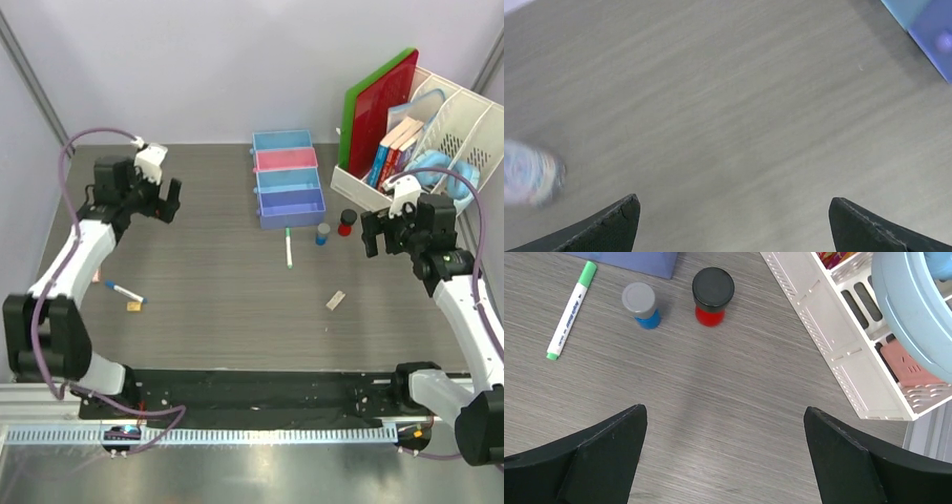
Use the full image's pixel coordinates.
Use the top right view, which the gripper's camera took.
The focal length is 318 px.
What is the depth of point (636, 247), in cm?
32.6
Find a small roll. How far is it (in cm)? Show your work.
Location: (522, 173)
Edge pixels: (523, 204), (525, 143)
Size in the image = √((525 - 523)² + (204 - 143)²) = 61 px
True size ≈ 5.9 cm
Depth = focal length · true size / size in the image = 318 · 5.9 / 61 = 30.8 cm
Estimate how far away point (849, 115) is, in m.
0.33
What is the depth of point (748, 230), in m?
0.32
